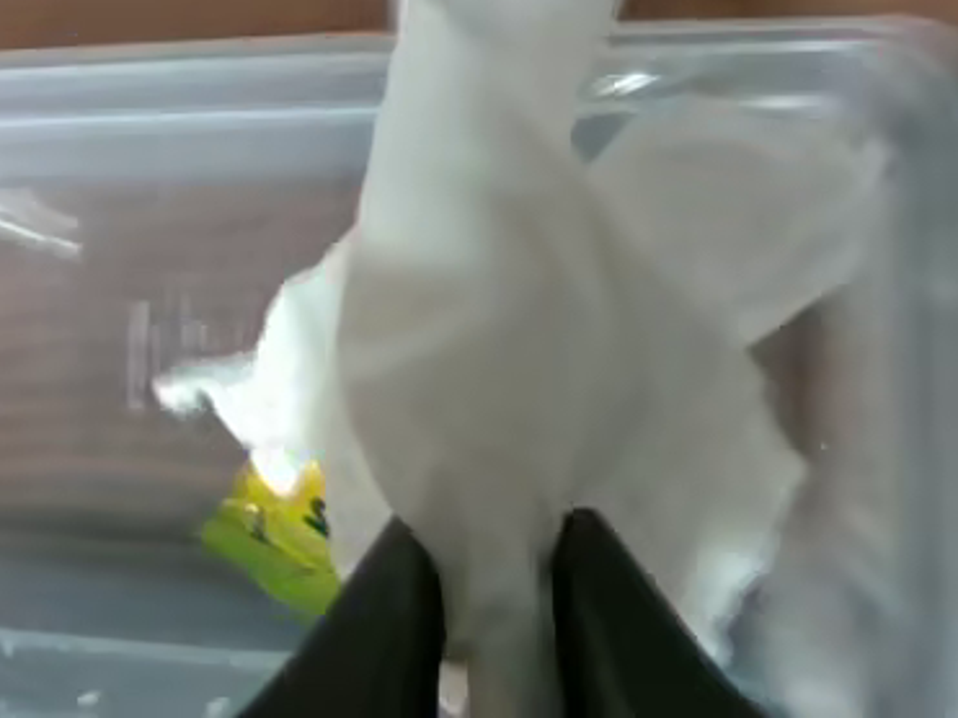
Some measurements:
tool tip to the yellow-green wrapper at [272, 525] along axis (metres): 0.07
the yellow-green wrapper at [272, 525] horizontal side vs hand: left
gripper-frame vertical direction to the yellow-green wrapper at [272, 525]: down
